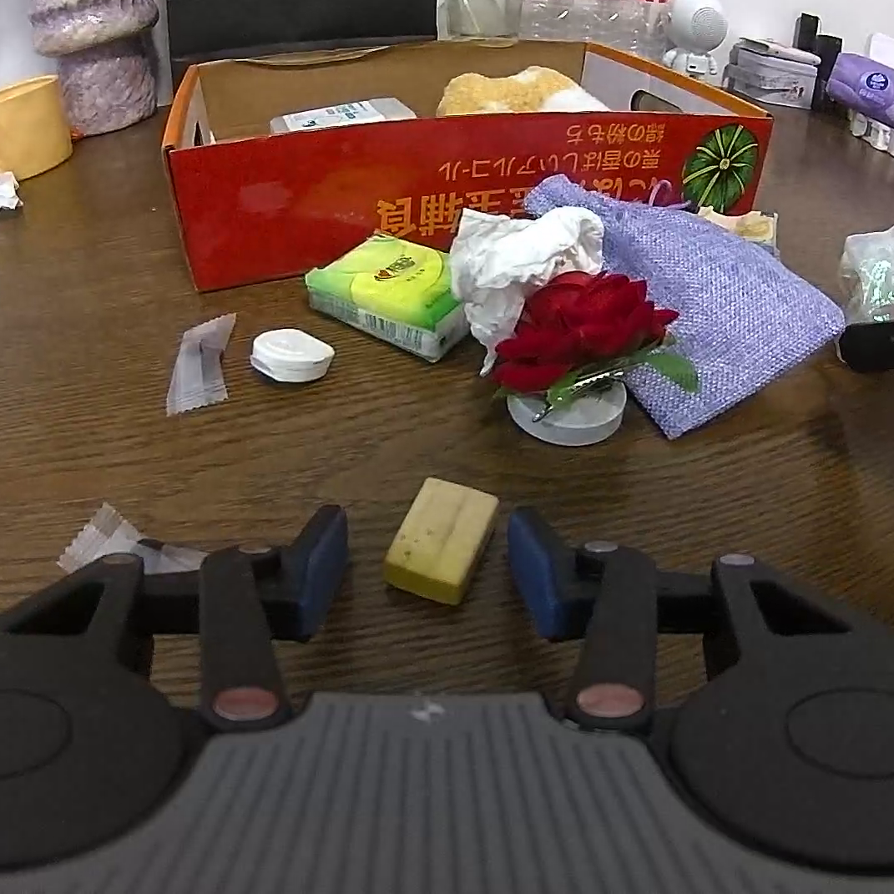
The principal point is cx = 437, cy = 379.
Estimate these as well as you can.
Input: pos of the green tissue packet relative to cam, x right, y up, z forward, in inches
Output: (-0.6, 1.1, 9.4)
Input: How many inches is the yellow ceramic mug from the camera along each axis? The axes are x right, y up, z forward; give signed x, y, z.
Output: (-13.9, 7.9, 16.2)
Input: Suppose the camera sits at the origin with axes x right, y up, z forward. Where, in inches, is the grey sealed sachet?
Output: (-3.4, 0.0, 8.8)
Input: Can you work out the 3D position of the mottled purple vase relative to the camera? Please use x right, y up, z forward and give the numbers in inches.
Output: (-12.3, 12.7, 17.6)
Input: What is the camera-relative position of the yellow rectangular soap bar, in inches, with the axes x right, y up, z forward?
Output: (0.1, -1.9, 6.2)
